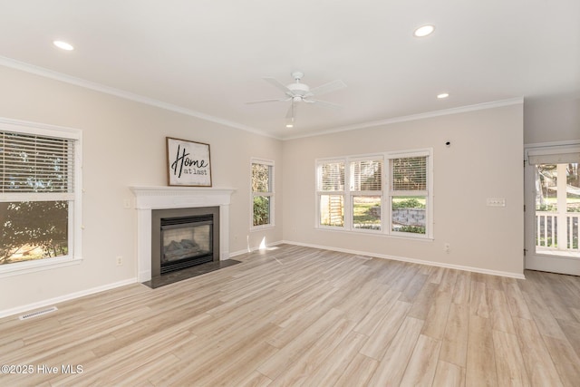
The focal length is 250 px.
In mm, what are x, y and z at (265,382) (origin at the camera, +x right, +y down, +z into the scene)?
(-180, 1370, 1824)

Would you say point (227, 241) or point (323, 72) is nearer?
point (323, 72)

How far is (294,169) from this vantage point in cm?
654

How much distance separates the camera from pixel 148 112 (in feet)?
13.2

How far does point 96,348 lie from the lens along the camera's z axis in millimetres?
2219

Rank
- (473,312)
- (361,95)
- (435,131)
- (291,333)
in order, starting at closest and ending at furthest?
(291,333) < (473,312) < (361,95) < (435,131)

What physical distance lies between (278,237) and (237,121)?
3093 millimetres

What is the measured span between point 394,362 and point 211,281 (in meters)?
2.73

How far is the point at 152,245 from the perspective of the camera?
13.1 ft

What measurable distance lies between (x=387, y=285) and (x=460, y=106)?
3291 millimetres

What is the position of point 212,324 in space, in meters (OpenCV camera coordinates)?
(-0.80, 1.36, 2.61)

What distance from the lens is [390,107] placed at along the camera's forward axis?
4.41m

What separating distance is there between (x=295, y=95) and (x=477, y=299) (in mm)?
3452

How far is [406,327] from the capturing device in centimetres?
258

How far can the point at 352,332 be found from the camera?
2.49 meters

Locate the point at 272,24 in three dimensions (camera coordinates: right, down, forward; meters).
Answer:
(-0.16, -1.50, 2.23)

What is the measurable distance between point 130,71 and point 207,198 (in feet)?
7.68

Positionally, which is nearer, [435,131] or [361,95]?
[361,95]

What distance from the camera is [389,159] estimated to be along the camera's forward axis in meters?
5.18

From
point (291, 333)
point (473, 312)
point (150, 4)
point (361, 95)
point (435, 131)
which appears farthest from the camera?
point (435, 131)

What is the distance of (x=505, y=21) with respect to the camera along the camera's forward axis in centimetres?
219

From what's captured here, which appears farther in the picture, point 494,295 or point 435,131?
point 435,131

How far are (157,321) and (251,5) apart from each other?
3.13 meters
